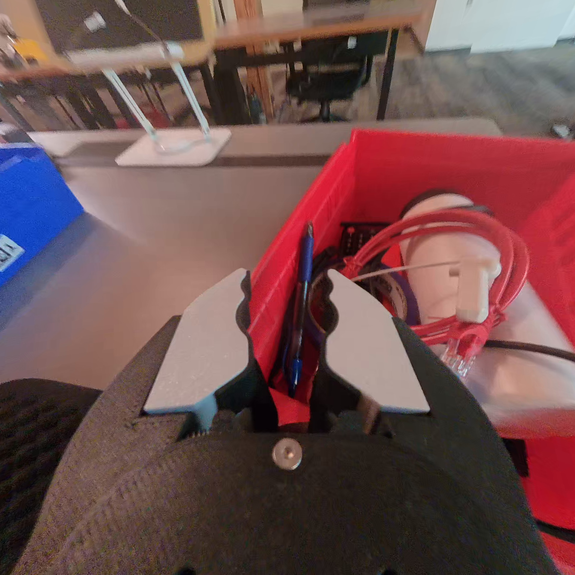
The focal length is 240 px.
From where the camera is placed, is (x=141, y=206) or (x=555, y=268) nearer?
(x=555, y=268)

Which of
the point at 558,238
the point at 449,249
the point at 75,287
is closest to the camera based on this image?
the point at 449,249

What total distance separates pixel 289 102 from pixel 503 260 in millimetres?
3394

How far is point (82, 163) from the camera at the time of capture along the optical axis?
0.545 m

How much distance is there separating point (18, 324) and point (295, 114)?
2.966m

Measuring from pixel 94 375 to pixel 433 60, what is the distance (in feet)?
15.372

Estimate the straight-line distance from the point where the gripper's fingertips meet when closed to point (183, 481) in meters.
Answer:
0.110

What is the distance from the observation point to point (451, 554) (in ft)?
0.126

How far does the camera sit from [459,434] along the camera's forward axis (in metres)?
0.057

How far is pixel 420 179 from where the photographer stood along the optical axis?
10.77 inches

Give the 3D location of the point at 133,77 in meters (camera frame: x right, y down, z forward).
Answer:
(-0.969, -1.322, 1.520)

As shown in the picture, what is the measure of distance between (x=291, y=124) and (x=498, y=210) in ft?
8.669

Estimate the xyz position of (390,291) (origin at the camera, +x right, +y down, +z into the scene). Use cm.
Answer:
(9.1, 0.4, 21.3)

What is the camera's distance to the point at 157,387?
0.067 metres

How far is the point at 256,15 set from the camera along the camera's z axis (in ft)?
6.329

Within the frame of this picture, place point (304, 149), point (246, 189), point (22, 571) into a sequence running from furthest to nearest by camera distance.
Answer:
point (304, 149) → point (246, 189) → point (22, 571)

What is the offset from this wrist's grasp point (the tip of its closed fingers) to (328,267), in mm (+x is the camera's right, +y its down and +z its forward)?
(38, -11, 80)

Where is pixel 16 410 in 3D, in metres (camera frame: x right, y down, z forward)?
(-0.226, 0.103, 0.201)

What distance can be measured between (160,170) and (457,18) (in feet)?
15.107

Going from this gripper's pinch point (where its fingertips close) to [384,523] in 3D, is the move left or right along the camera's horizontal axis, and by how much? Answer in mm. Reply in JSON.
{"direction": "right", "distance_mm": 17}

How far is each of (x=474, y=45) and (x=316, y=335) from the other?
493.0 centimetres

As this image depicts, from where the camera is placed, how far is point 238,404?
0.073m

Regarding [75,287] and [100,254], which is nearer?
[75,287]

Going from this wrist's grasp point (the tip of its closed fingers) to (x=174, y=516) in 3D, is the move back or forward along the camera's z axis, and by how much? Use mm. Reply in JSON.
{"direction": "back", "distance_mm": 103}

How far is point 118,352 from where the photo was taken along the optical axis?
247 mm

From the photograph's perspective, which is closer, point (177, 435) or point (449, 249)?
point (177, 435)

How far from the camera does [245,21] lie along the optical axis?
1.602 m
